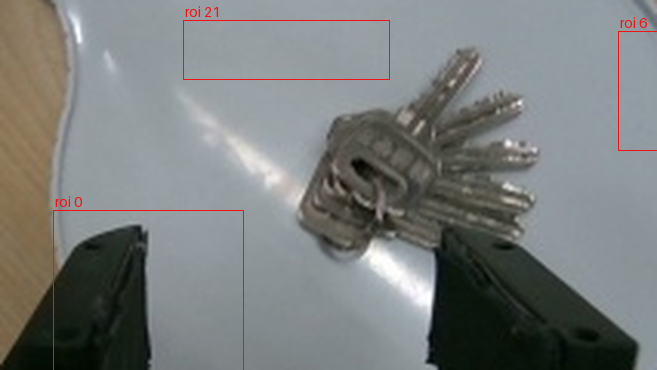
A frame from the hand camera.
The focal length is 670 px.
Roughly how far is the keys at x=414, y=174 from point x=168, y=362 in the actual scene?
0.078 metres
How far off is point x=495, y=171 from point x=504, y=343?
0.100 metres
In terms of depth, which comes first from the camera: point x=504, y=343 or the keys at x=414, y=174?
point x=504, y=343
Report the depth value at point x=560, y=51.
0.187 metres
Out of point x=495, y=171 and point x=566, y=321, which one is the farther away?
point x=495, y=171
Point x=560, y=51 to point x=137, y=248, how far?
0.134 metres
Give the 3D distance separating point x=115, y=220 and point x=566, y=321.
0.124 metres
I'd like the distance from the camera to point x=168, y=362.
0.160 metres
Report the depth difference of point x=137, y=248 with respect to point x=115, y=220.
-0.076 metres
